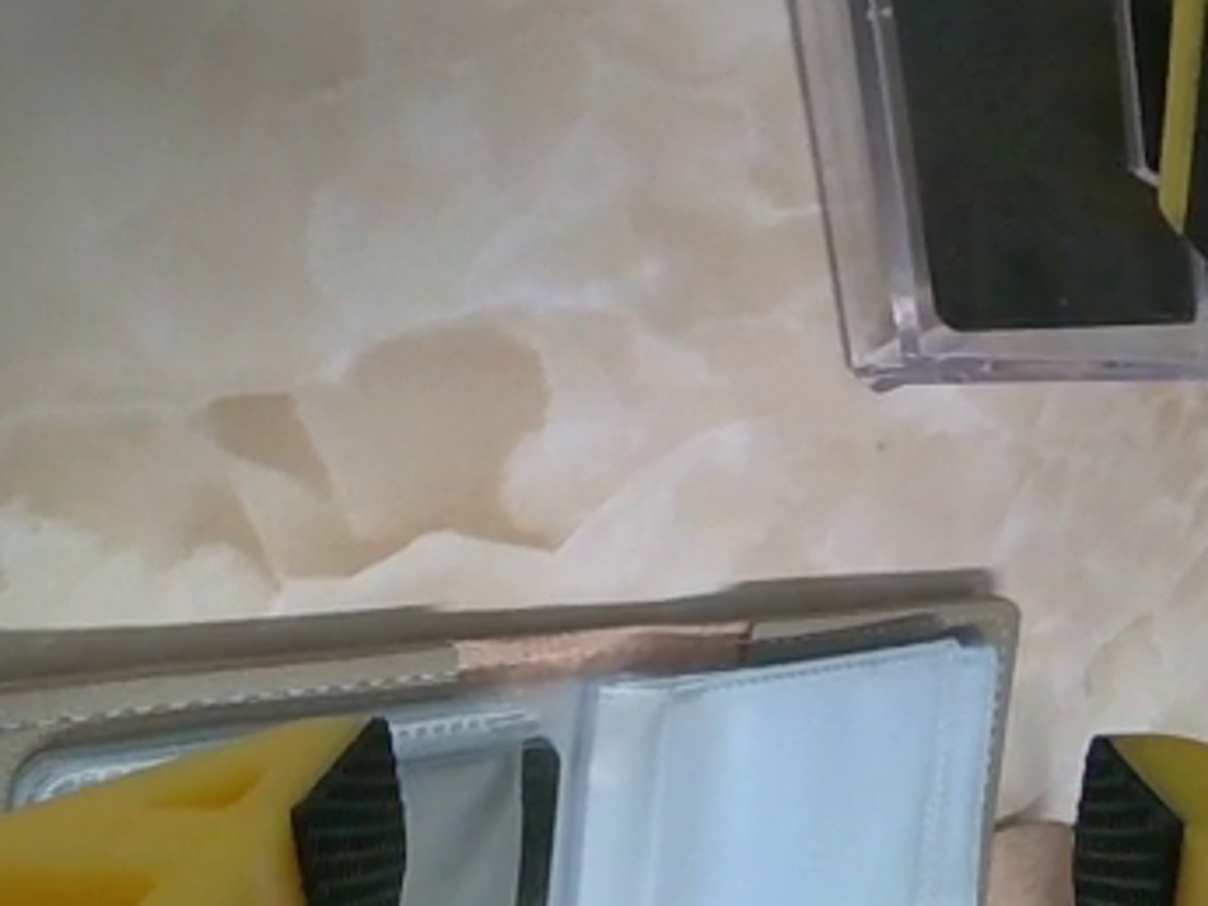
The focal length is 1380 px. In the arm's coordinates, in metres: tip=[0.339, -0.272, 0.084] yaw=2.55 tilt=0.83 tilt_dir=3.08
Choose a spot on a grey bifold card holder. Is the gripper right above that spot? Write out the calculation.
Grey bifold card holder: pixel (702, 823)
Going straight down, the gripper lands at: (291, 585)
Offset right in the image ≈ 0.050 m
Offset up in the image ≈ -0.038 m
Image right, in the arm's axes = (cos(yaw), sin(yaw)) = (cos(2.55), sin(2.55)) = (-0.830, 0.558)
Image up, in the arm's axes = (-sin(yaw), cos(yaw)) = (-0.558, -0.830)
Move = offset right × image right + offset up × image up = 0.050 × (-0.830, 0.558) + (-0.038) × (-0.558, -0.830) = (-0.020, 0.059) m
Goal = tip + move = (0.339, -0.272) + (-0.020, 0.059) = (0.319, -0.213) m
Length of the move = √((-0.020)² + 0.059²) = 0.062 m
Lined up (within 0.02 m)? 0.062 ≥ 0.02, so no
